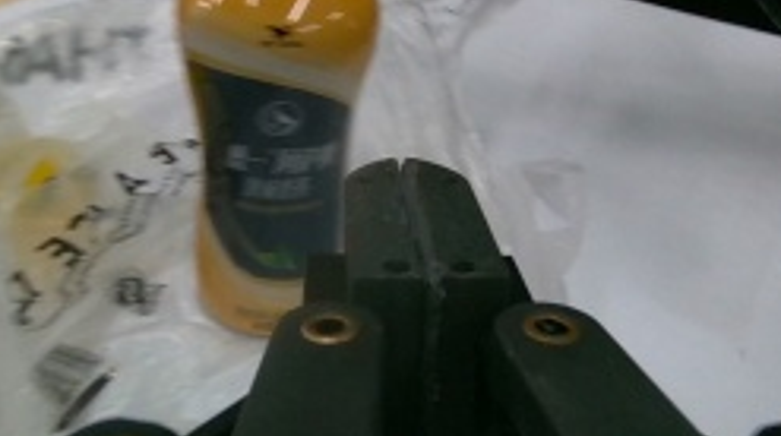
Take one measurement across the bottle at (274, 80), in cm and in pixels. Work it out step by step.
Actual span: about 5.1 cm
Edge pixels: (191, 80), (362, 80)
Span in the image = 362 - 191 = 171 px
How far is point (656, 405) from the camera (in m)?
0.059
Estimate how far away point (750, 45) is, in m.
0.488
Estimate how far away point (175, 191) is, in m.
0.297
